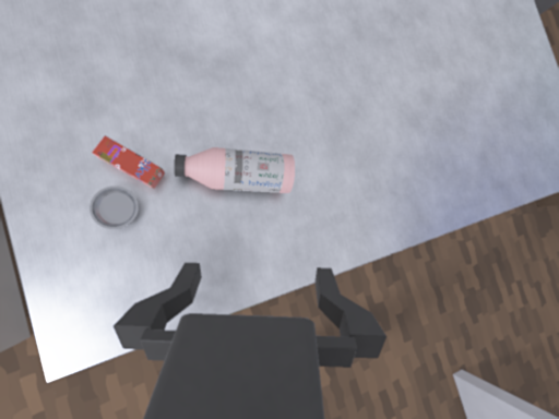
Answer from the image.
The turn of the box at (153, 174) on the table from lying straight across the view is 29 deg.
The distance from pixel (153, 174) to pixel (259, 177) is 137 mm.
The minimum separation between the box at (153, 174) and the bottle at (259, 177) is 16 mm.
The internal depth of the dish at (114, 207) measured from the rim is 9 mm.
